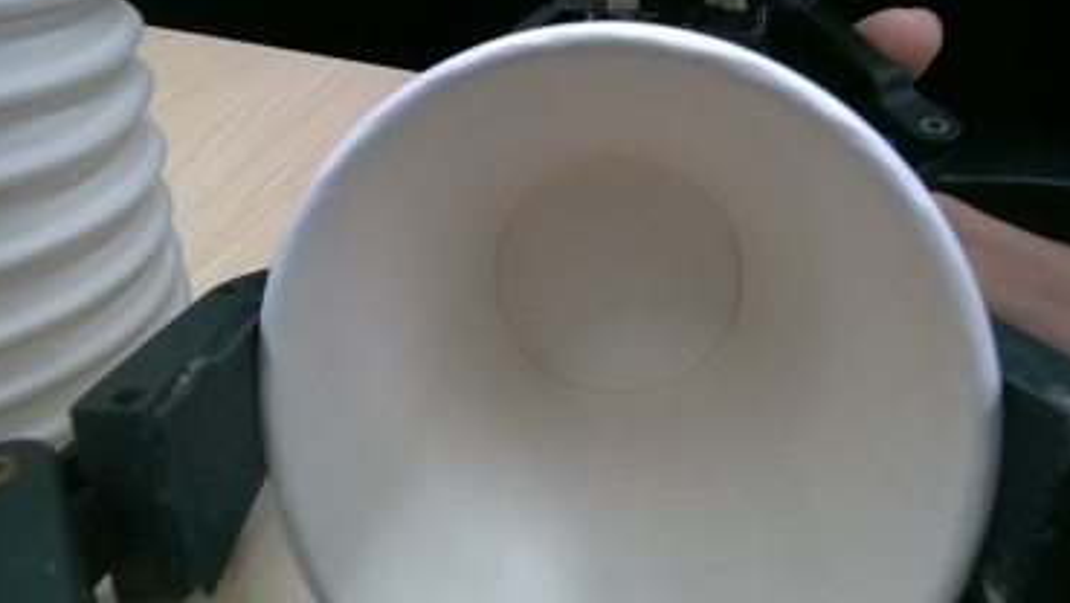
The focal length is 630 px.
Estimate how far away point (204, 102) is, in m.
0.426
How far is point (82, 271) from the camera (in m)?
0.111
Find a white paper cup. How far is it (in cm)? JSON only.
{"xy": [619, 343], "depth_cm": 11.7}
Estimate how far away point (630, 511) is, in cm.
9.5
